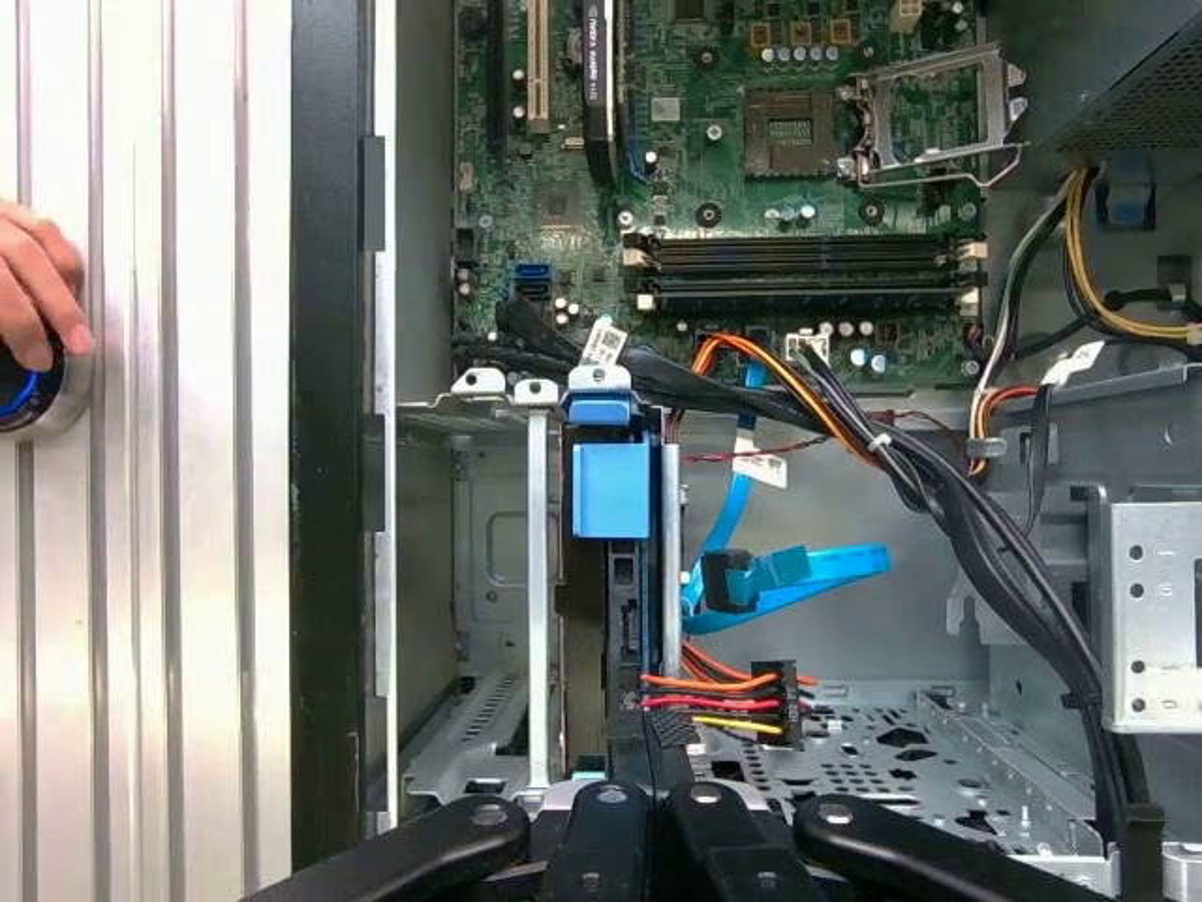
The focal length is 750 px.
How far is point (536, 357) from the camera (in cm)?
29.4
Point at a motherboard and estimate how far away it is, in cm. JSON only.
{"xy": [665, 160], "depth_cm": 35.0}
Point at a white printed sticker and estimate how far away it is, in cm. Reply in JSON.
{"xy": [765, 468], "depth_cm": 30.0}
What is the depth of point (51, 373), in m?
0.362
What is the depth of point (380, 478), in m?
0.202
